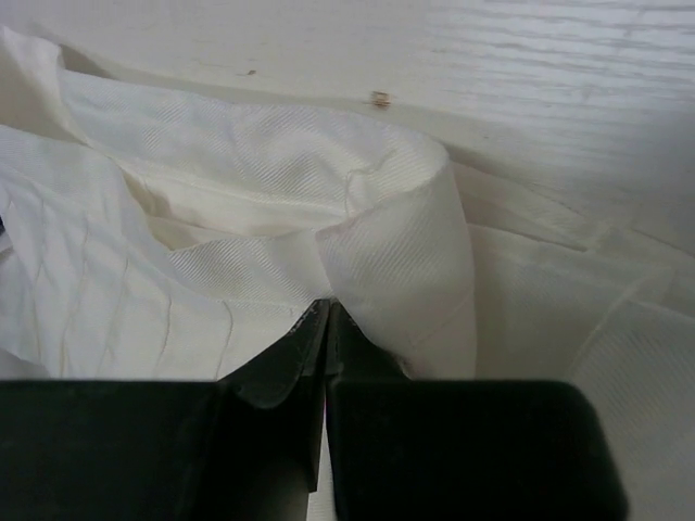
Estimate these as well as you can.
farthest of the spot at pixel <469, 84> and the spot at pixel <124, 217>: the spot at pixel <124, 217>
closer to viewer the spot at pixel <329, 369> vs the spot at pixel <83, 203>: the spot at pixel <329, 369>
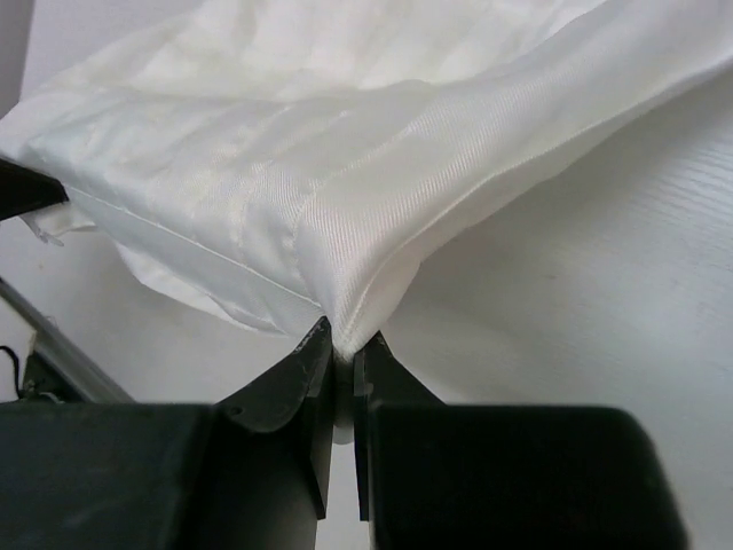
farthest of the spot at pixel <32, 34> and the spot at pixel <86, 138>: the spot at pixel <32, 34>
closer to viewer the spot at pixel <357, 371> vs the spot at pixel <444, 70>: the spot at pixel <357, 371>
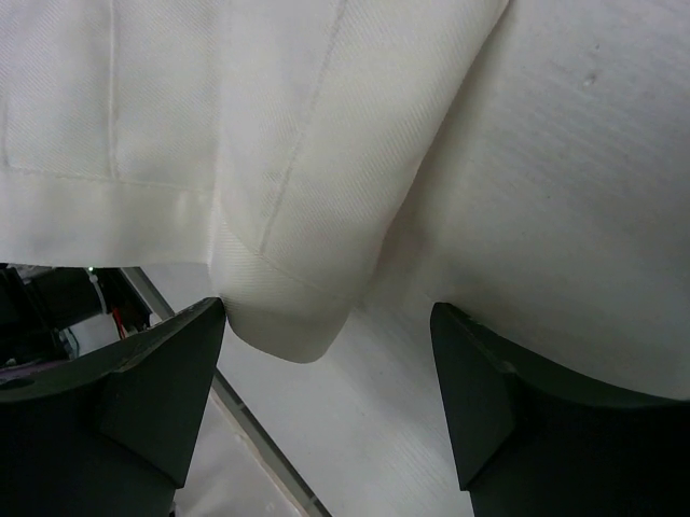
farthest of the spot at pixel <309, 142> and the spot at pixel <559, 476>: the spot at pixel <309, 142>
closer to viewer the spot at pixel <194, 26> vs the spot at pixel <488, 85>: the spot at pixel <488, 85>
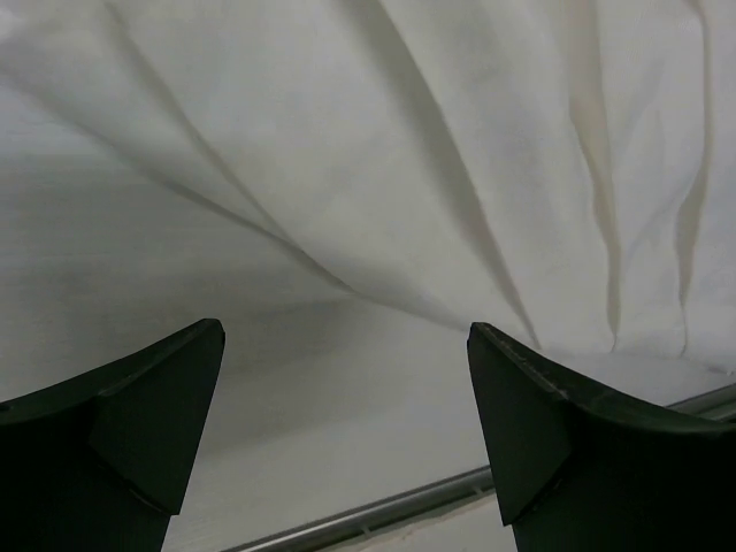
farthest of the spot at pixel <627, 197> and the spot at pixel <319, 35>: the spot at pixel <627, 197>
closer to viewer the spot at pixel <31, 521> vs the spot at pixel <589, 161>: the spot at pixel <31, 521>
